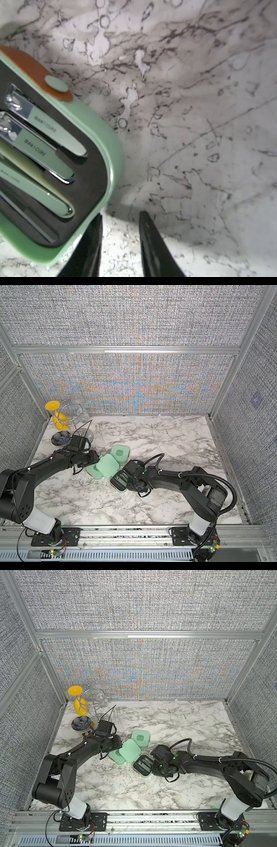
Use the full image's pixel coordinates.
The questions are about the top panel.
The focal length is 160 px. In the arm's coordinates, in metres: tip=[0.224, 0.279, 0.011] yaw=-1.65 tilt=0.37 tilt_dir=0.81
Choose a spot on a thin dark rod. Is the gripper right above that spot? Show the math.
Thin dark rod: pixel (8, 199)
Where the gripper would land: (124, 219)
Error right in the image ~ -0.078 m
Error up in the image ~ 0.007 m
Image right, in the arm's axes = (cos(yaw), sin(yaw)) = (cos(-1.65), sin(-1.65)) = (-0.079, -0.997)
Image up, in the arm's axes = (-sin(yaw), cos(yaw)) = (0.997, -0.079)
Move = error right * image right + error up * image up = -0.078 * (-0.079, -0.997) + 0.007 * (0.997, -0.079) = (0.013, 0.077) m
New position = tip + move = (0.224, 0.279) + (0.013, 0.077) = (0.237, 0.356) m
Distance to move = sqrt(0.013**2 + 0.077**2) = 0.078 m
Lined up (within 0.02 m)? 0.078 >= 0.02, so no
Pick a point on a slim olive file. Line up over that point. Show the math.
Slim olive file: pixel (13, 153)
Where the gripper would land: (124, 219)
Error right in the image ~ -0.065 m
Error up in the image ~ 0.039 m
Image right, in the arm's axes = (cos(yaw), sin(yaw)) = (cos(-1.65), sin(-1.65)) = (-0.079, -0.997)
Image up, in the arm's axes = (-sin(yaw), cos(yaw)) = (0.997, -0.079)
Move = error right * image right + error up * image up = -0.065 * (-0.079, -0.997) + 0.039 * (0.997, -0.079) = (0.044, 0.062) m
New position = tip + move = (0.224, 0.279) + (0.044, 0.062) = (0.268, 0.341) m
Distance to move = sqrt(0.044**2 + 0.062**2) = 0.076 m
Lined up to begin with (within 0.02 m)? 0.076 >= 0.02, so no
